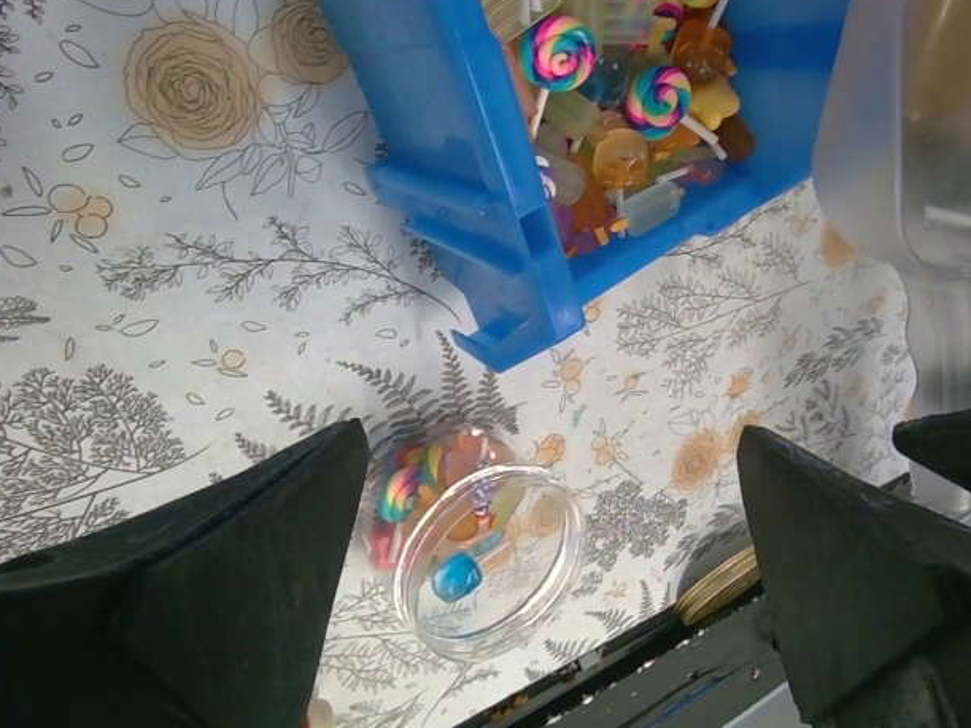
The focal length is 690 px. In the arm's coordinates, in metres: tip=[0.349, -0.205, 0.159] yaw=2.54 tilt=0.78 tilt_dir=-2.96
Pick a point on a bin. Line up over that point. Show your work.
Bin: pixel (460, 172)
Going straight down, the gripper lands at: (332, 294)
Error right in the image ≈ 0.014 m
Error up in the image ≈ 0.051 m
Image right, in the arm's axes = (cos(yaw), sin(yaw)) = (cos(2.54), sin(2.54)) = (-0.824, 0.566)
Image up, in the arm's axes = (-sin(yaw), cos(yaw)) = (-0.566, -0.824)
Move = error right · image right + error up · image up = 0.014 · (-0.824, 0.566) + 0.051 · (-0.566, -0.824) = (-0.040, -0.034) m
New position = tip + move = (0.349, -0.205) + (-0.040, -0.034) = (0.309, -0.239) m
Distance to move = √((-0.040)² + (-0.034)²) = 0.052 m
Lined up before moving (within 0.02 m)? 0.052 ≥ 0.02, so no
